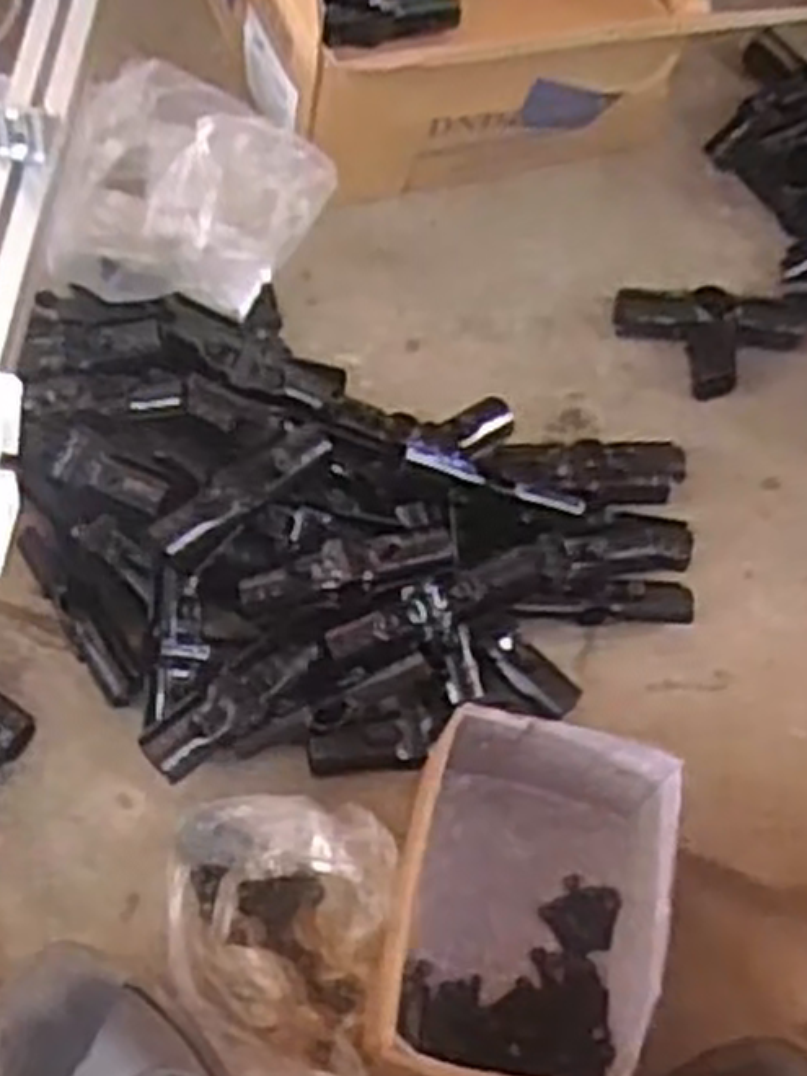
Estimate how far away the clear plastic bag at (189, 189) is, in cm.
91.1
